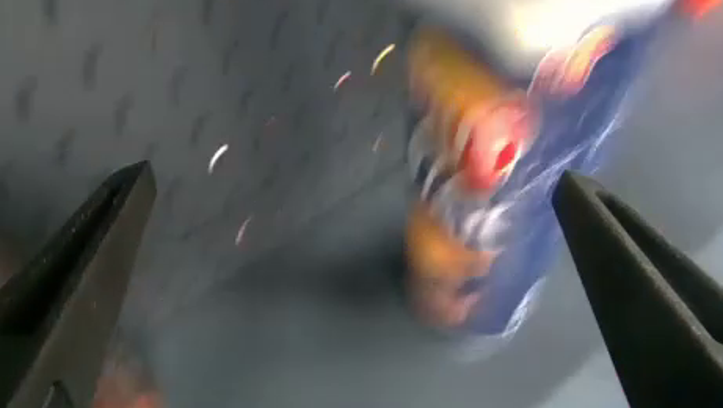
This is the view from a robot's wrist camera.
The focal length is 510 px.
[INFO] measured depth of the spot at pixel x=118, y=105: 18.8 centimetres.
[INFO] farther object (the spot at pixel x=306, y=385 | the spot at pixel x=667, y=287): The spot at pixel x=306, y=385.
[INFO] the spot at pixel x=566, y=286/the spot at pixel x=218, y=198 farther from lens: The spot at pixel x=566, y=286.
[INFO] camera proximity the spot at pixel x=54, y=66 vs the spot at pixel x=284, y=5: The spot at pixel x=54, y=66.
